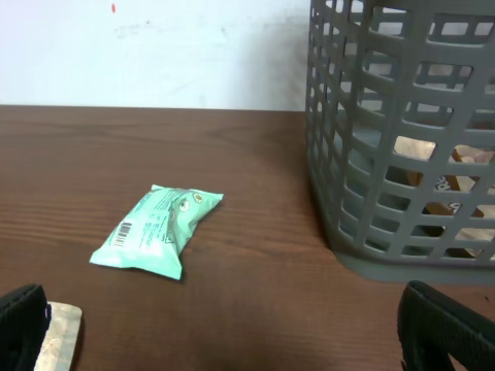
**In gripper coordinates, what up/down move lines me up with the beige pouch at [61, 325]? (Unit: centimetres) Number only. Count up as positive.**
-13.3

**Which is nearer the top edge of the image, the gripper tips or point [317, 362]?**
the gripper tips

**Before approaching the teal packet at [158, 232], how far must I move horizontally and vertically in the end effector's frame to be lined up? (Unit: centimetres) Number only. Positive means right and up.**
-4.1, -9.4

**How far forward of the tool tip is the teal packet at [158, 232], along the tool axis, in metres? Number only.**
0.176

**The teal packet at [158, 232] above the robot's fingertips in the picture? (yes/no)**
yes

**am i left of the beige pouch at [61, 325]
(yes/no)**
no

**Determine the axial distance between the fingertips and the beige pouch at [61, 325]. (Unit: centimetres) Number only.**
10.9

